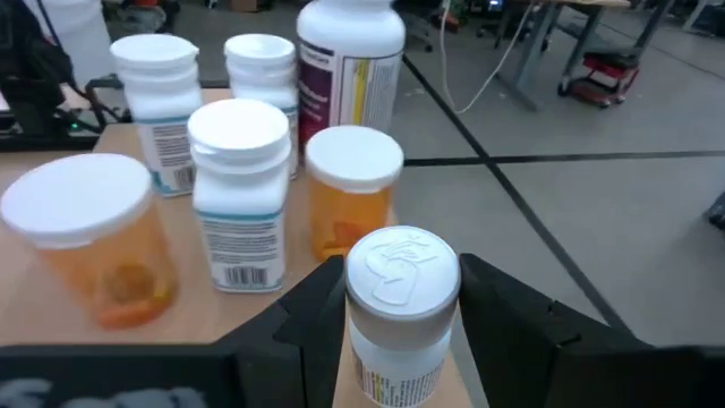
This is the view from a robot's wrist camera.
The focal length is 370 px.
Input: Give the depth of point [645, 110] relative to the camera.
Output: about 296.5 centimetres
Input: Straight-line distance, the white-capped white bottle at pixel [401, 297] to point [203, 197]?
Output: about 9.8 centimetres
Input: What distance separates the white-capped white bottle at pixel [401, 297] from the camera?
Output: about 9.6 centimetres
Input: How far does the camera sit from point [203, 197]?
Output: about 15.0 centimetres
